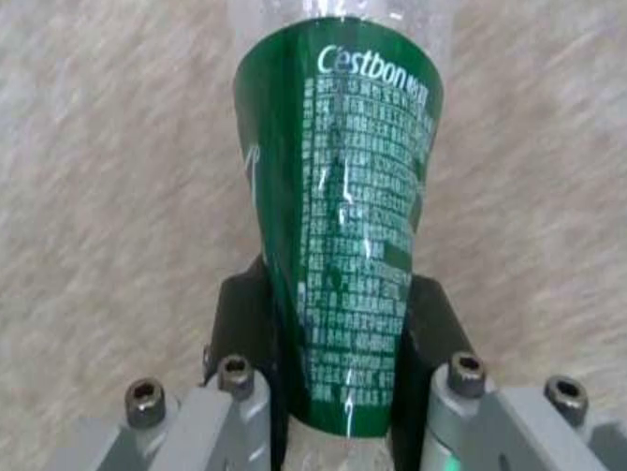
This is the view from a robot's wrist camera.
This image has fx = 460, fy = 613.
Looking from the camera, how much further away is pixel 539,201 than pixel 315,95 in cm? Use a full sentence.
Depth-wise, pixel 539,201 exceeds pixel 315,95 by 7.9 cm.
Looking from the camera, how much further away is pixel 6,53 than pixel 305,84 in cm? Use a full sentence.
Depth-wise, pixel 6,53 exceeds pixel 305,84 by 7.5 cm.
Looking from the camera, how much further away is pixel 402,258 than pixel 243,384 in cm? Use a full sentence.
Depth-wise, pixel 402,258 exceeds pixel 243,384 by 2.0 cm.
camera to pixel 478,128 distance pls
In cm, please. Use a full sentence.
The range from the camera to pixel 478,128 is 17.9 cm.
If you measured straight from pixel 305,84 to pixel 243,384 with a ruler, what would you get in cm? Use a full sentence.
From pixel 305,84 to pixel 243,384 it is 4.9 cm.
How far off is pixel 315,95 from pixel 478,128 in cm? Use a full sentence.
Measured point to point, pixel 478,128 and pixel 315,95 are 10.2 cm apart.
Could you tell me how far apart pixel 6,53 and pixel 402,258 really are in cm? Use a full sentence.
The direct distance between pixel 6,53 and pixel 402,258 works out to 16.7 cm.
